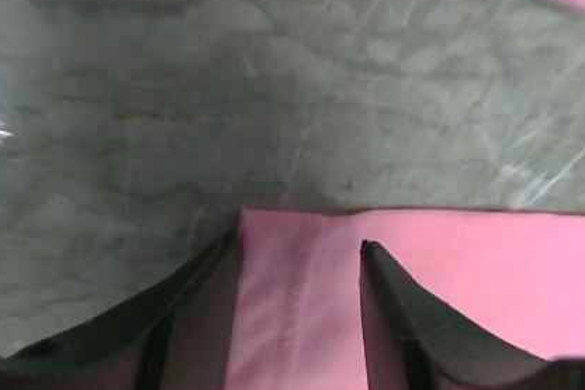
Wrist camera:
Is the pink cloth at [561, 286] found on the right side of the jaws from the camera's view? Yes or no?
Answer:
yes
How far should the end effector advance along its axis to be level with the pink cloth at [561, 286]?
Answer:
2.6 centimeters
